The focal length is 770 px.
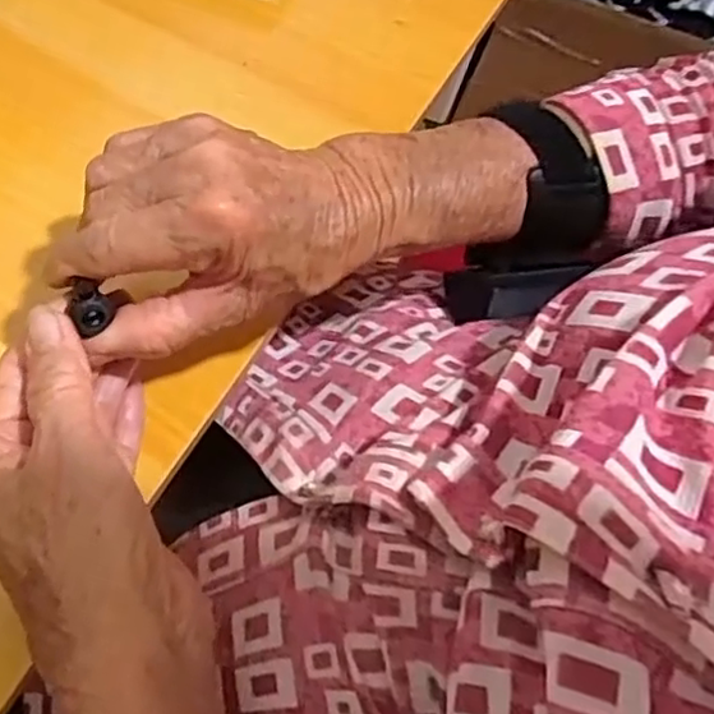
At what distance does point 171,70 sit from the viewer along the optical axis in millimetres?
415

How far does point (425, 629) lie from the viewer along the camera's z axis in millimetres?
266

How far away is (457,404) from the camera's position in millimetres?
307

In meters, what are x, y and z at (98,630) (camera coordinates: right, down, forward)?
(-0.072, 0.073, 0.219)

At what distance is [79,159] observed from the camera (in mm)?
377

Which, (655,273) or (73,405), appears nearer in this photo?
(73,405)

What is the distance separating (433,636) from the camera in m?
0.266

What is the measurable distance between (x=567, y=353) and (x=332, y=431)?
91mm

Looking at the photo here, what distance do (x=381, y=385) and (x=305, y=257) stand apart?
64mm

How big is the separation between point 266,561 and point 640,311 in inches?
5.94

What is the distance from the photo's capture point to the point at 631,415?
9.26 inches

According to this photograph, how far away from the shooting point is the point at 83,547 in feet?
0.734

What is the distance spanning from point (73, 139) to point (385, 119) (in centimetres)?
17.5

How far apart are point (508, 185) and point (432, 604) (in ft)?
0.539

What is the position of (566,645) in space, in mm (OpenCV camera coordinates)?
(42, 61, 211)

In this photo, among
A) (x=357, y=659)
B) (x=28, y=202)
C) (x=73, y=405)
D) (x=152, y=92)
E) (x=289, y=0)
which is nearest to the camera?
(x=73, y=405)

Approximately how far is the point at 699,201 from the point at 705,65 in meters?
0.059

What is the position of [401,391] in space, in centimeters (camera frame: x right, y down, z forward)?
(1.3, 1.0, 31.9)

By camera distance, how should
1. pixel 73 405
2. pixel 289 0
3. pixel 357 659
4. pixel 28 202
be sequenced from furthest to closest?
1. pixel 289 0
2. pixel 28 202
3. pixel 357 659
4. pixel 73 405

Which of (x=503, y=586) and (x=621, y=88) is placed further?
(x=621, y=88)

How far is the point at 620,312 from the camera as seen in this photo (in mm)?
275

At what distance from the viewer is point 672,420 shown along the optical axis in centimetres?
24.2

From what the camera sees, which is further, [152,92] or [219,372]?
[152,92]
